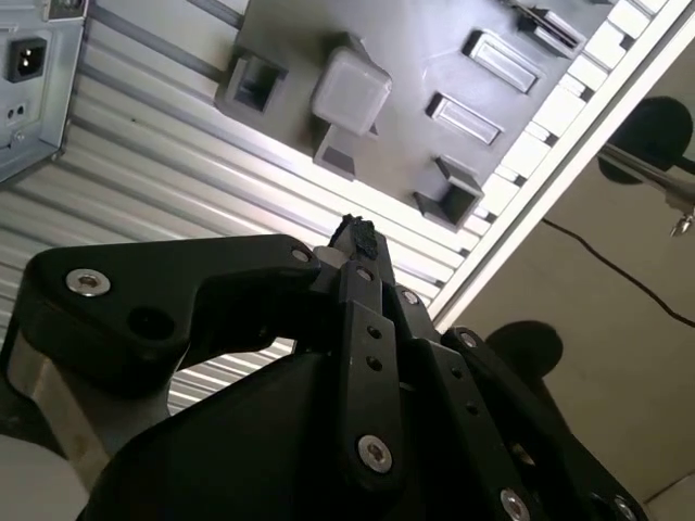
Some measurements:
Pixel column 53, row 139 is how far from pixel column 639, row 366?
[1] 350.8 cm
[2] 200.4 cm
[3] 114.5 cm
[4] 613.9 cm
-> [2] 200.4 cm
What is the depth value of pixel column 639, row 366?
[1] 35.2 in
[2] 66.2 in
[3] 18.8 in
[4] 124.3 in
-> [2] 66.2 in
